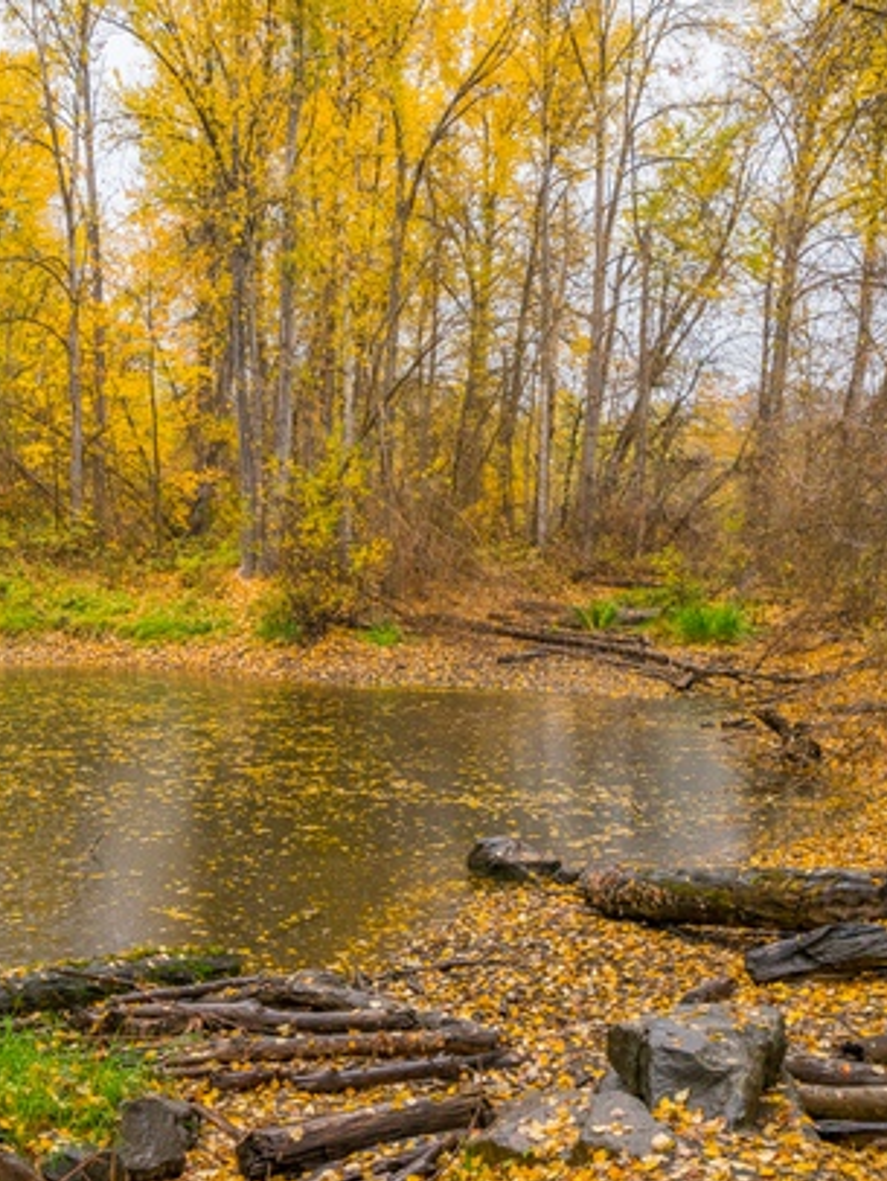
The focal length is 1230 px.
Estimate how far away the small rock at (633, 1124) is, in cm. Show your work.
Endpoints: (579, 1121), (676, 1143)
Actual size ≈ 34.8 cm
Size in the image = √((676 - 579)² + (1143 - 1121)²) = 99 px
Distance from the camera = focal length · actual size / size in the image = 1230 · 34.8 / 99 = 432.4 cm
